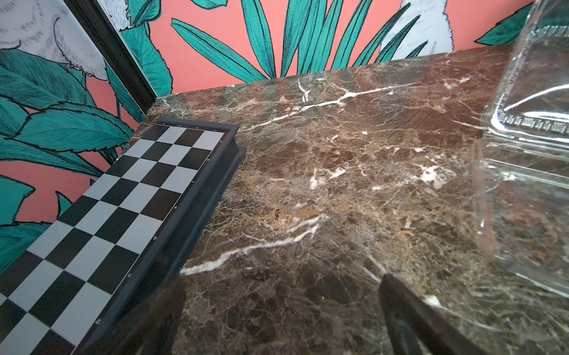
For the fingers to point straight at the chessboard at (68,286), how much horizontal and vertical travel is needed?
(A) left 158 mm and down 51 mm (B) right 158 mm and down 51 mm (C) left 158 mm and up 51 mm (D) right 158 mm and up 51 mm

A

How far forward of the tool tip is the chessboard at (68,286), along the tool axis?
(A) 34 mm (B) 65 mm

A

